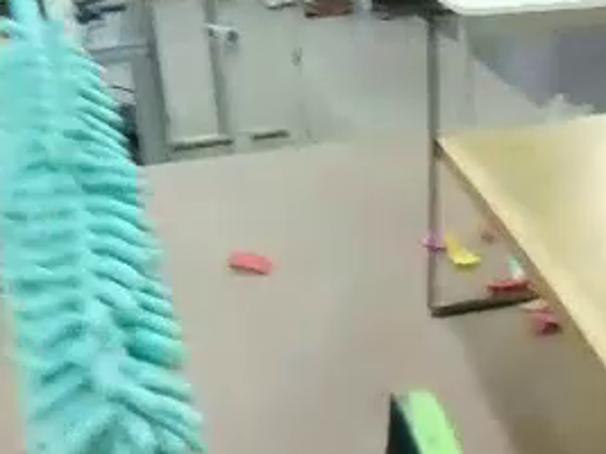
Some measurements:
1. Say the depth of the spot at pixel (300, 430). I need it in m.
0.580
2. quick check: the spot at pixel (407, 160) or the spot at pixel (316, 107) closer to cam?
spot at pixel (407, 160)
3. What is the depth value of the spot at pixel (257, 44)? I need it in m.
4.664
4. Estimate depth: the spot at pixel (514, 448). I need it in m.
0.547
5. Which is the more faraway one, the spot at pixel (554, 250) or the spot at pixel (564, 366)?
spot at pixel (564, 366)
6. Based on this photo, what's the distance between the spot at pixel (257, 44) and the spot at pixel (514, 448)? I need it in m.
4.309
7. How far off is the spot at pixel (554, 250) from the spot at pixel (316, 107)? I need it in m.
3.179
